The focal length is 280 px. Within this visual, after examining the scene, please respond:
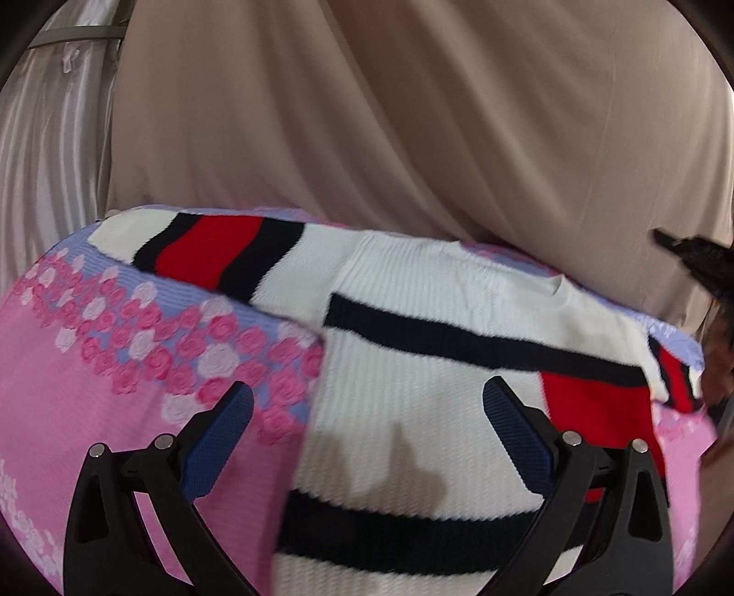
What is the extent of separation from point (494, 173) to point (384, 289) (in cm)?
23.4

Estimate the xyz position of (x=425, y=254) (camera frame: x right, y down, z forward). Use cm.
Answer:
(8.0, -6.1, 36.3)

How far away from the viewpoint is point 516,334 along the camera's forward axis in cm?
30.2

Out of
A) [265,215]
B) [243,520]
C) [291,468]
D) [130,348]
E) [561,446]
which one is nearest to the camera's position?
[561,446]

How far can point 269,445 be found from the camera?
17.2 centimetres

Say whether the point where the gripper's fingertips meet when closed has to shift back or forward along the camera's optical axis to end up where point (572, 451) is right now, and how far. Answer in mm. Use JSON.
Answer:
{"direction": "back", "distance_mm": 75}

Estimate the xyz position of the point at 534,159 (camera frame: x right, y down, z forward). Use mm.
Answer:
(234, -196, 303)

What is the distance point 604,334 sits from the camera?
1.106 ft

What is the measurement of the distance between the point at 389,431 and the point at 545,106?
1.397 feet

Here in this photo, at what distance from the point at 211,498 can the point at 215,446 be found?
11.1cm

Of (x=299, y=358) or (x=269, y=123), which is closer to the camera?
(x=299, y=358)

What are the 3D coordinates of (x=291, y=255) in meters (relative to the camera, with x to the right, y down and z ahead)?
(-0.084, -0.052, 0.311)

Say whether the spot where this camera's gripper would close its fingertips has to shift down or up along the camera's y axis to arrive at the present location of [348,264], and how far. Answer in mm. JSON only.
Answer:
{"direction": "up", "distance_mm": 75}

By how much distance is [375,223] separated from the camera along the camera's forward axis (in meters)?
0.464

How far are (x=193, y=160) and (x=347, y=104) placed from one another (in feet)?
0.902

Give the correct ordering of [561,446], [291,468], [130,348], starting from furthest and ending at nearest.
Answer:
[130,348]
[291,468]
[561,446]

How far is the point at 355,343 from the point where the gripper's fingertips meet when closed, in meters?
0.113

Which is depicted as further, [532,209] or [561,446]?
[532,209]

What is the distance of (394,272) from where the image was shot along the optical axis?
32.2cm

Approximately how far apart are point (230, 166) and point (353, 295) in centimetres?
32.5

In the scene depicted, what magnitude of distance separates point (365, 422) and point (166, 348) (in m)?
0.185

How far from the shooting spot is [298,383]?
0.705ft

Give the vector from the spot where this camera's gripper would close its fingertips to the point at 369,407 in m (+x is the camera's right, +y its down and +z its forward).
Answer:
(0.003, 0.048, 0.077)

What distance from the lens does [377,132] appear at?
347 mm

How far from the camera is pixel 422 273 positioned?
0.334 meters

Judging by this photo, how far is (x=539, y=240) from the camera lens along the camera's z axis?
1.286 feet
